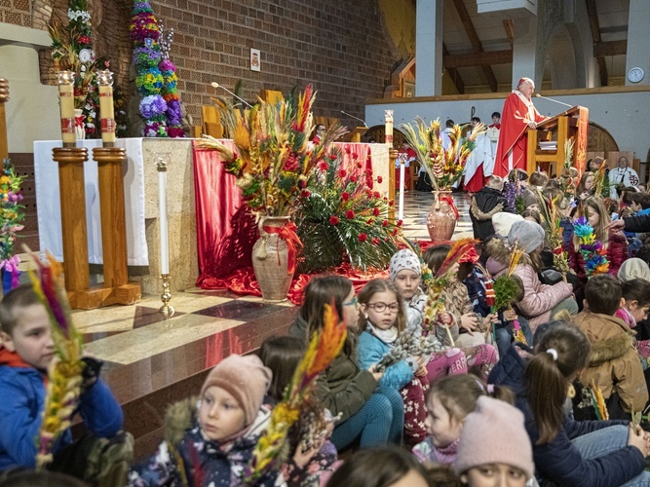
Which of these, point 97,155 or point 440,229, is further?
point 440,229

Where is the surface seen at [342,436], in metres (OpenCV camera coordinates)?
(0.06, 0.68, 2.23)

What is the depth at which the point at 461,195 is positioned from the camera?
12446 millimetres

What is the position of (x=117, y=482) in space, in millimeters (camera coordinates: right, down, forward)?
(-467, 539, 1439)

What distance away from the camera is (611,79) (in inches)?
745

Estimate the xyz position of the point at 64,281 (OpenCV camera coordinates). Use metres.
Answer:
(-1.42, 0.21, 3.50)

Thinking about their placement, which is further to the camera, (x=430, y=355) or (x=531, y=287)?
(x=531, y=287)

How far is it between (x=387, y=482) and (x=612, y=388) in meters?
1.96

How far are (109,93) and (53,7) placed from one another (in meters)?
4.49

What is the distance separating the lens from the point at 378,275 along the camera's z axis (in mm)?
4249

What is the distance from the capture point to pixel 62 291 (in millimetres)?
1140

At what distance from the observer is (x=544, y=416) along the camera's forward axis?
1842 millimetres

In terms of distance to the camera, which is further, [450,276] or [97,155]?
[97,155]

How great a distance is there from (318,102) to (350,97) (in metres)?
1.18

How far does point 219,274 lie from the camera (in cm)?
413

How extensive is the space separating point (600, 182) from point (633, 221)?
2.10m

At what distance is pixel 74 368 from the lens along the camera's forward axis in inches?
45.1

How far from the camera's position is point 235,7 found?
10092 mm

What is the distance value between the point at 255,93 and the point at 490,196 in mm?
6286

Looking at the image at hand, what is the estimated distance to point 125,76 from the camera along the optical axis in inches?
332

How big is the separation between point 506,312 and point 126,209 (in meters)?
2.18

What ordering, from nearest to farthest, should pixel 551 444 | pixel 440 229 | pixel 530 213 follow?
pixel 551 444 → pixel 530 213 → pixel 440 229

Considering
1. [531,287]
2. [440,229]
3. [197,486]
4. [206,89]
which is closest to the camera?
[197,486]
